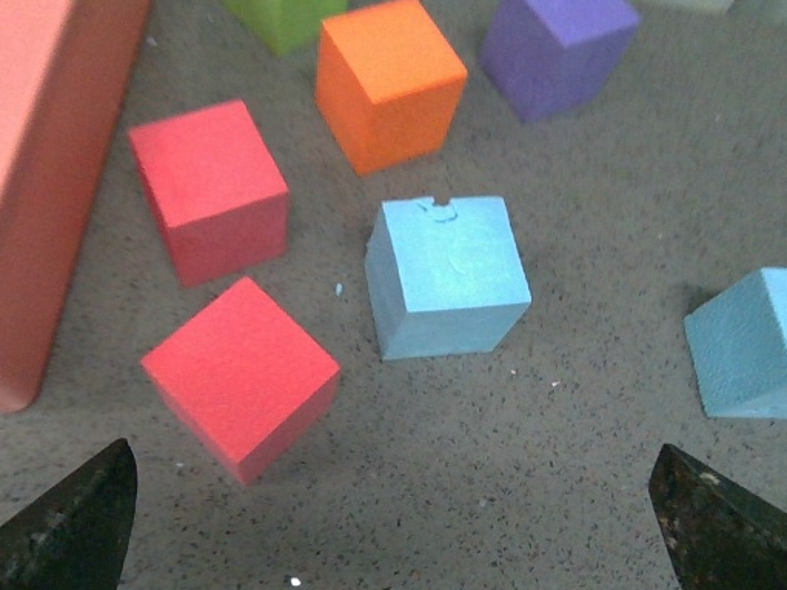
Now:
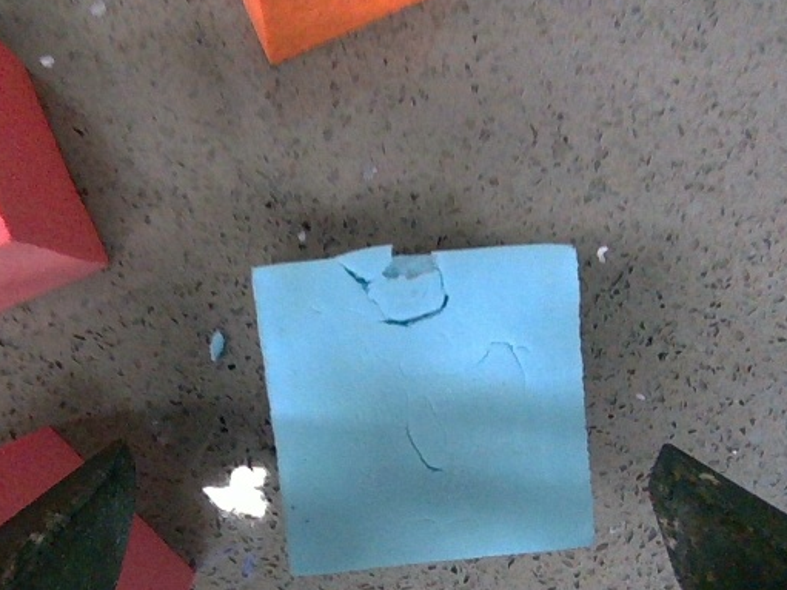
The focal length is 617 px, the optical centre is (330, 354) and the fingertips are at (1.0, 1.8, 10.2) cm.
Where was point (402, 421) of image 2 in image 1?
[445, 255]
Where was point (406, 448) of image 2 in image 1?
[447, 265]
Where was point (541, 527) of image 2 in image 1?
[506, 294]
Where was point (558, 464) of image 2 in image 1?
[509, 270]
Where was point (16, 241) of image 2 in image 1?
[288, 197]
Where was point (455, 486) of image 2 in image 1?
[469, 279]
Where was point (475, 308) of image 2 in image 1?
[468, 217]
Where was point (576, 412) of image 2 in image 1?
[514, 252]
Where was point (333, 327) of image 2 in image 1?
[415, 222]
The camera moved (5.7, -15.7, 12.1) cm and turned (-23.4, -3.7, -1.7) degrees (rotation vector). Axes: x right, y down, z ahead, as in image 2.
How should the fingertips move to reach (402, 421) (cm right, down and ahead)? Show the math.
Match in image 1: (445, 255)
Lens distortion: small
Corrected for the turn = (445, 255) rotated by (23.4, 3.7, 1.7) degrees = (519, -39)
Disparity in y = -39 − 421 = -460 px
Pixels from centre = -39 − 354 = -393 px
Depth = (focal length × move down − pixels from centre × move ahead) ÷ disparity = (617 × (-15.7) − (-393) × 12.1) ÷ (-460) = (-9686.9 − (-4755.3)) ÷ (-460) = -4931.6 ÷ (-460) = 10.7 cm
Right of the camera = (x − centre x) × depth ÷ focal length = (402 − 330) × 10.7 ÷ 617 = 1.2 cm
Down from the camera = (y − centre y) × depth ÷ focal length = (421 − 354) × 10.7 ÷ 617 = 1.2 cm
Offset = (right, down, depth) − fingertips = (1.2, 1.2, 10.7) − (1.0, 1.8, 10.2) = (0.2, -0.6, 0.5) cm
Would closing now pinch that exact spot? maybe
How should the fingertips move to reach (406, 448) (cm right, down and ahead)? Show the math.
Match in image 1: (447, 265)
Lens distortion: small
Corrected for the turn = (447, 265) rotated by (23.4, 3.7, 1.7) degrees = (519, -25)
Disparity in y = -25 − 448 = -473 px
Pixels from centre = -25 − 354 = -379 px
Depth = (focal length × move down − pixels from centre × move ahead) ÷ disparity = (617 × (-15.7) − (-379) × 12.1) ÷ (-473) = (-9686.9 − (-4585.9)) ÷ (-473) = -5101 ÷ (-473) = 10.8 cm
Right of the camera = (x − centre x) × depth ÷ focal length = (406 − 330) × 10.8 ÷ 617 = 1.3 cm
Down from the camera = (y − centre y) × depth ÷ focal length = (448 − 354) × 10.8 ÷ 617 = 1.6 cm
Offset = (right, down, depth) − fingertips = (1.3, 1.6, 10.8) − (1.0, 1.8, 10.2) = (0.3, -0.2, 0.6) cm
Would closing now pinch that exact spot? maybe
